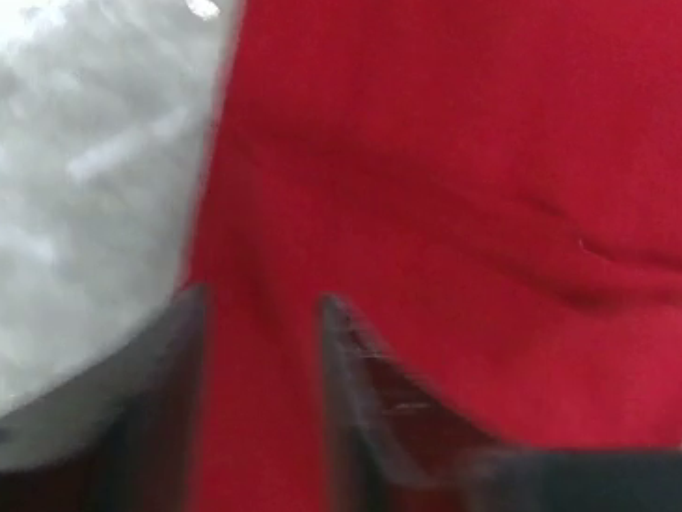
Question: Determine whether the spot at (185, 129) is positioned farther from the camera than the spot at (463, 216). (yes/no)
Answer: No.

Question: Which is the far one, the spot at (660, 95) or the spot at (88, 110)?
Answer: The spot at (660, 95).

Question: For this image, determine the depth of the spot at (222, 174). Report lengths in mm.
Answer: 239 mm.

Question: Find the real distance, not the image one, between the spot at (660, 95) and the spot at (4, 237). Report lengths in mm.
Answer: 245 mm.

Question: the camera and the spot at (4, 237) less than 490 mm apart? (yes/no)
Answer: Yes.

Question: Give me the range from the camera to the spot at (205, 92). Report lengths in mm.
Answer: 229 mm.

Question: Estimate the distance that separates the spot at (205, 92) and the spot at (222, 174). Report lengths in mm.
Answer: 27 mm.

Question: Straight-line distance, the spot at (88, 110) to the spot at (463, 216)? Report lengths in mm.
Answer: 136 mm.

